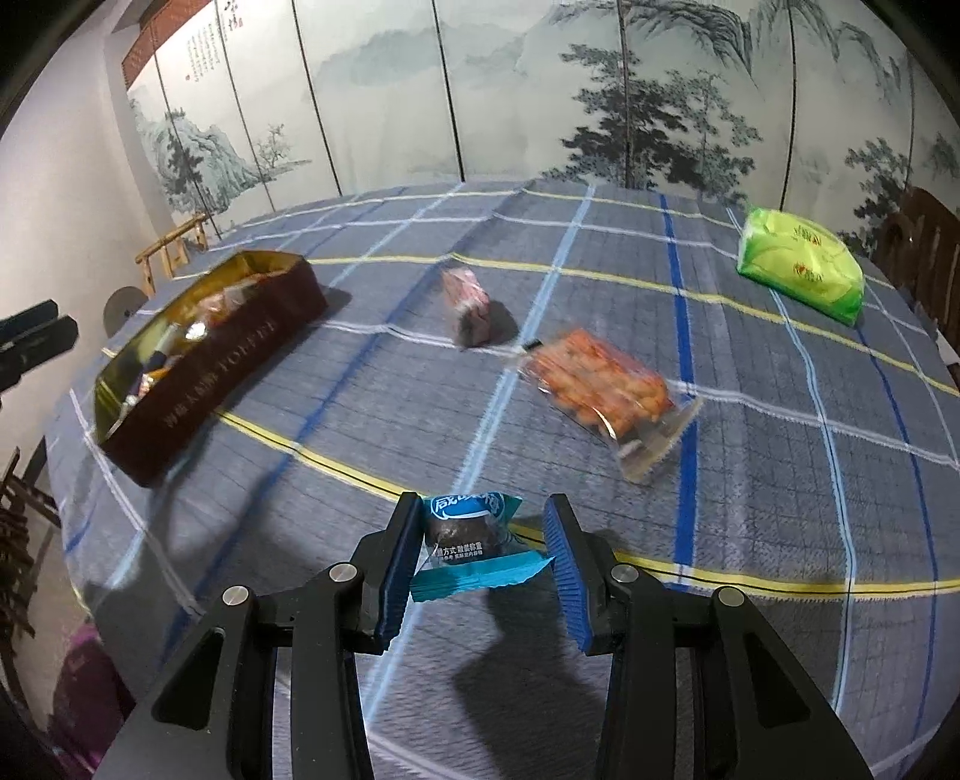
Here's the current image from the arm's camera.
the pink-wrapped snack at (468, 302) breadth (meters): 0.023
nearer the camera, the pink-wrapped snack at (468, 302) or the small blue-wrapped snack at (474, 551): small blue-wrapped snack
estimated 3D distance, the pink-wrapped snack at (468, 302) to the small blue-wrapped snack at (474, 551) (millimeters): 155
